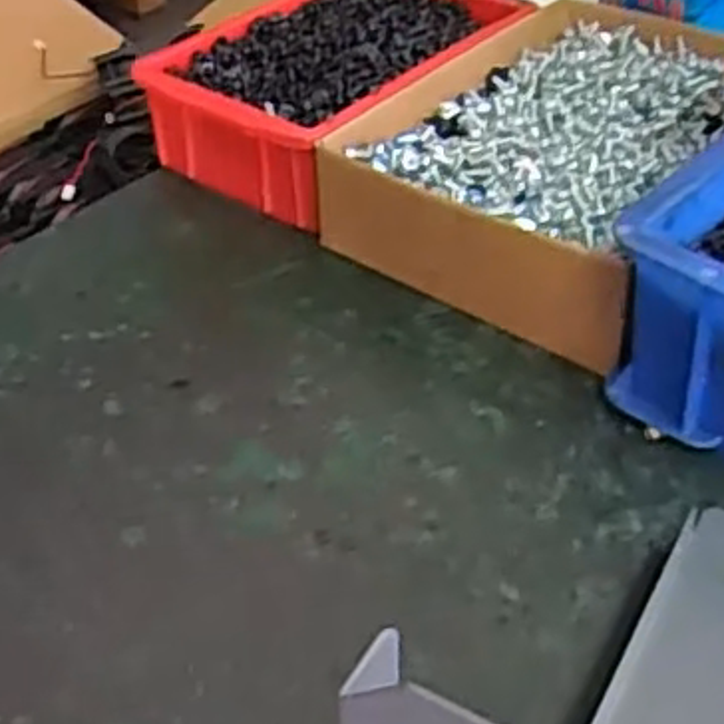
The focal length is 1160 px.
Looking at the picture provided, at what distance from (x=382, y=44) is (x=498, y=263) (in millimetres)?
155

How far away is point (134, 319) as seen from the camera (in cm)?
51.1

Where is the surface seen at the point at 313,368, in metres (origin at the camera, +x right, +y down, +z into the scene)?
(-0.020, 0.003, 0.484)

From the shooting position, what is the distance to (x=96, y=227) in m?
0.571

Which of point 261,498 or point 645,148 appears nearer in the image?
point 261,498

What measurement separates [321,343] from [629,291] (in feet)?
0.427

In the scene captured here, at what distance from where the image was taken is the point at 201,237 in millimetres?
567

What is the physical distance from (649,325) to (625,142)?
164 millimetres

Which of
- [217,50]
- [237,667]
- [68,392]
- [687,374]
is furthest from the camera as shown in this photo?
[217,50]

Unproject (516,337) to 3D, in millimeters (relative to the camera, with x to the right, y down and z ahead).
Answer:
(64, -11, 495)

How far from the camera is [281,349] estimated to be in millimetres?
492

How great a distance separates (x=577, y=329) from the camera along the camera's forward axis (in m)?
0.472

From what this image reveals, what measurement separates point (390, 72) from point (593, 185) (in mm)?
113

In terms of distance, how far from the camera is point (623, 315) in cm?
44.9

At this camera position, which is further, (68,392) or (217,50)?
(217,50)

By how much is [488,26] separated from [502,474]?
272 millimetres

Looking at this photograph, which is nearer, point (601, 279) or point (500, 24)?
point (601, 279)

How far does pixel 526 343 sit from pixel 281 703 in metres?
0.193

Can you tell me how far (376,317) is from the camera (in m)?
0.508

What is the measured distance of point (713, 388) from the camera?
0.424 m

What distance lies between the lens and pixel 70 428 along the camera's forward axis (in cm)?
45.8

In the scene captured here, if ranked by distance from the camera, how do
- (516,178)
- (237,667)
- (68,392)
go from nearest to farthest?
(237,667) → (68,392) → (516,178)

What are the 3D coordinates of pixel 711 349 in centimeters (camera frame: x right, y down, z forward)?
(12.1, -0.5, 41.5)
